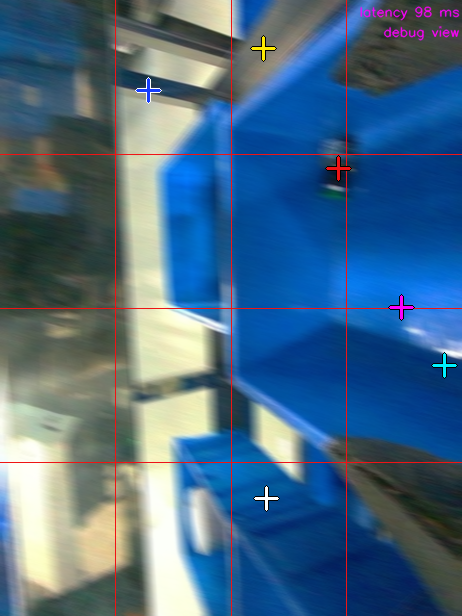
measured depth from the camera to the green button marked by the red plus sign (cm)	54.9
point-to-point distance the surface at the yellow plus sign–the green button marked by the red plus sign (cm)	38.0
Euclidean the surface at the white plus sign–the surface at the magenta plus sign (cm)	42.8
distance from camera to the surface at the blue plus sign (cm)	89.7
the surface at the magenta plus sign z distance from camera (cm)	51.1
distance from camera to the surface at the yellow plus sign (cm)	77.1
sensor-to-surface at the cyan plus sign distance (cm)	46.0
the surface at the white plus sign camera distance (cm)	73.2
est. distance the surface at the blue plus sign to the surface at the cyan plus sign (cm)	80.3
